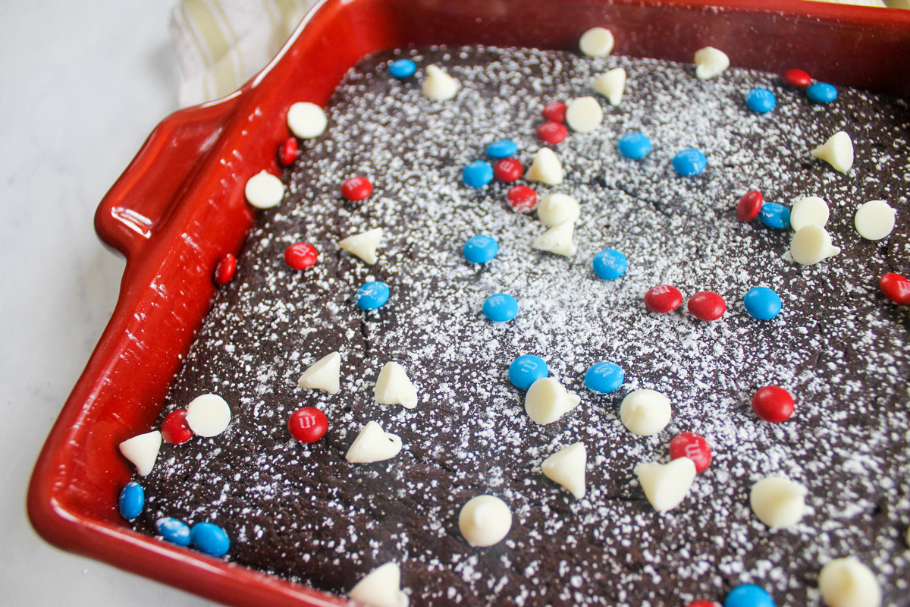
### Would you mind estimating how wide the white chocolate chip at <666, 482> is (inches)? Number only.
0.4

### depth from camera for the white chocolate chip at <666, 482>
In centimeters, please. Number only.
19.7

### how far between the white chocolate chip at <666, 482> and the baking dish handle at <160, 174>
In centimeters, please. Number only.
16.1

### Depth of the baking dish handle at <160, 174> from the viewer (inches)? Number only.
9.5

